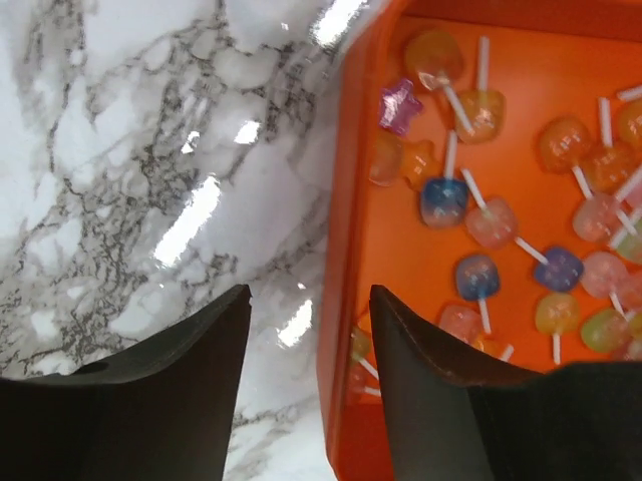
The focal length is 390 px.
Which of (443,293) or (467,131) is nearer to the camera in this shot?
(467,131)

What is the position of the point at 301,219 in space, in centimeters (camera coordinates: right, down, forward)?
(-1.0, -1.1, 17.6)

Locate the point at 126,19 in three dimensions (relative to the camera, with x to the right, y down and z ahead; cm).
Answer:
(-7.3, -8.4, 14.5)

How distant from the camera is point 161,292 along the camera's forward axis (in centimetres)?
18.1

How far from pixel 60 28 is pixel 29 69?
0.065ft

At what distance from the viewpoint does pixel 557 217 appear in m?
0.185

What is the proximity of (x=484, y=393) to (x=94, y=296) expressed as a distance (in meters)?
0.183

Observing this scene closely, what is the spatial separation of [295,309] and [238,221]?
5.0cm

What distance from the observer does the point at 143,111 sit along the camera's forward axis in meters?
0.155

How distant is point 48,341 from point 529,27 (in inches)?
9.88

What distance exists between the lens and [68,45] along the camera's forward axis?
146 mm

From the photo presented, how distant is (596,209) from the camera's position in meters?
0.181

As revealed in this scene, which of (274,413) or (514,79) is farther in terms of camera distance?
(274,413)

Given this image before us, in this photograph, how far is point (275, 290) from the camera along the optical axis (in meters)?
0.186

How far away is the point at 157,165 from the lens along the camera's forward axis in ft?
0.534

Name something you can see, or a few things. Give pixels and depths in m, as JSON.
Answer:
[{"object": "marble table", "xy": [150, 150], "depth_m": 0.161}]

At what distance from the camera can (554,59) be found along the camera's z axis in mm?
161

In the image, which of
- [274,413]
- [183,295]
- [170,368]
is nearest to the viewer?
[170,368]
